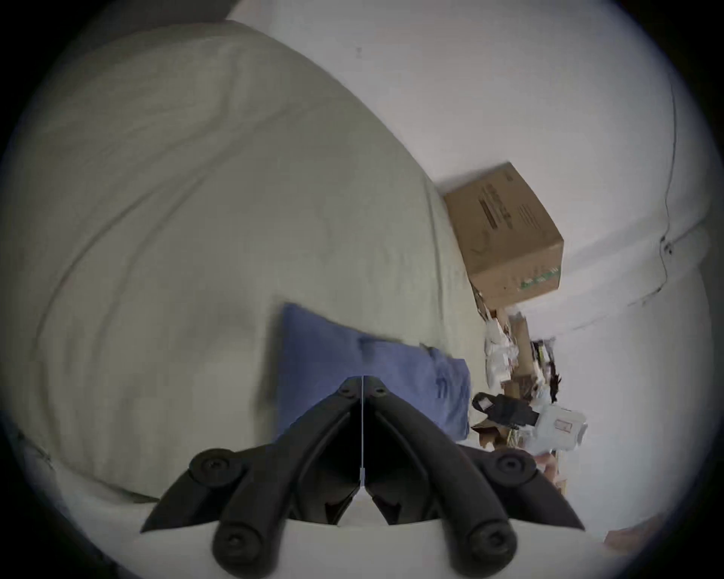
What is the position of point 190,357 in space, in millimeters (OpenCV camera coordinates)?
(-121, 47, 114)

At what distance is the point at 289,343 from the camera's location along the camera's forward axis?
17.7cm

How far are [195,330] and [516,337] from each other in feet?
6.562

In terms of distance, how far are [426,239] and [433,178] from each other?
0.766 metres

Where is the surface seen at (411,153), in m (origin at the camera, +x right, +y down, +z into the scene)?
(0.256, -0.719, 0.958)

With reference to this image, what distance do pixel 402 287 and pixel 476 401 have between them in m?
0.249

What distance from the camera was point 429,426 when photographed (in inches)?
2.51

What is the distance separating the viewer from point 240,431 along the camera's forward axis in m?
0.121

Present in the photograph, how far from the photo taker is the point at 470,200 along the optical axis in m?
1.043

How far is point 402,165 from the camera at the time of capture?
2.274 feet

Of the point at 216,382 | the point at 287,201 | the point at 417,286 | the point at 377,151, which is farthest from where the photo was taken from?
the point at 377,151

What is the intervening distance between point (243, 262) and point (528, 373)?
2019 millimetres

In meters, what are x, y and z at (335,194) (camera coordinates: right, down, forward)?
(-0.041, -0.147, 0.307)

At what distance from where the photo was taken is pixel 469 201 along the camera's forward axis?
105.0 centimetres

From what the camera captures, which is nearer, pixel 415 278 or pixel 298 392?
pixel 298 392

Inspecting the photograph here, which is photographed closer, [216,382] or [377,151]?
[216,382]

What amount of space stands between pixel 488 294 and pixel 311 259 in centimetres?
109.4

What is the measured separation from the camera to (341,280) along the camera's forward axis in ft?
0.848

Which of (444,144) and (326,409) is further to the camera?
(444,144)

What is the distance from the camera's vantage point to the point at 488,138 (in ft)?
2.664

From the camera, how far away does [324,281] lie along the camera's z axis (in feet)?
0.776

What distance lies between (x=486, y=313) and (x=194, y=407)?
49.01 inches

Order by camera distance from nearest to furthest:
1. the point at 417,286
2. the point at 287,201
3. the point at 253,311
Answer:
the point at 253,311, the point at 287,201, the point at 417,286
